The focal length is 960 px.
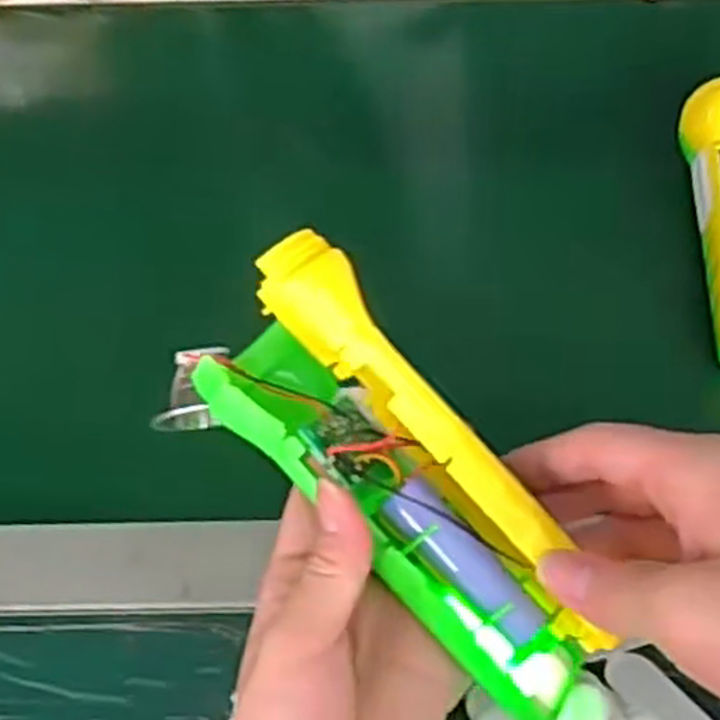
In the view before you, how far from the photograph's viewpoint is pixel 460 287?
32.98 inches

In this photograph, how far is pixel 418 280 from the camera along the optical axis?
2.800ft

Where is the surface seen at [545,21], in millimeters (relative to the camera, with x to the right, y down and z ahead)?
(133, -241, 696)

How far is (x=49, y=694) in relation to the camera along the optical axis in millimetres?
368

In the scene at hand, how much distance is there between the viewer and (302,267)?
30.6cm

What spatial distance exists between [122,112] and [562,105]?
45.4cm

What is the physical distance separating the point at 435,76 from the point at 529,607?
0.540m

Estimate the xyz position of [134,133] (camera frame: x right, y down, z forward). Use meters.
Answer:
(-0.222, -0.224, 0.970)

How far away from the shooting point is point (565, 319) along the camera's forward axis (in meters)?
0.793

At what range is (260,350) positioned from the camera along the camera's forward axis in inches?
14.22

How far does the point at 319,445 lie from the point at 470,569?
0.065m

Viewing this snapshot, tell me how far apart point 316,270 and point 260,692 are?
0.133 m

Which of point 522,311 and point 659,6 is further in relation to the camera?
point 522,311

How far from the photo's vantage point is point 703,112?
510mm

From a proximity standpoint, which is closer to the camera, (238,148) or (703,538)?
(703,538)

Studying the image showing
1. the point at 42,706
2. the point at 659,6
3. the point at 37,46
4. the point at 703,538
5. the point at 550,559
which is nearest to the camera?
the point at 703,538

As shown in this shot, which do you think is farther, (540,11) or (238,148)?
(238,148)

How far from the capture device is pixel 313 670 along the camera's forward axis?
29.5 cm

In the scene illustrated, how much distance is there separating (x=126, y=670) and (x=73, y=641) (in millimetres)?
27

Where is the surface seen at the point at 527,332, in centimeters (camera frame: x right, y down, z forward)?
(14.3, -2.3, 81.6)

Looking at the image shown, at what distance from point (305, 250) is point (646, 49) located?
462 mm

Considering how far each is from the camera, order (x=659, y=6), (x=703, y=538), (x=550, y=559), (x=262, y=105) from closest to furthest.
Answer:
(x=703, y=538), (x=550, y=559), (x=659, y=6), (x=262, y=105)

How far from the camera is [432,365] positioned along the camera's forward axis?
0.876 metres
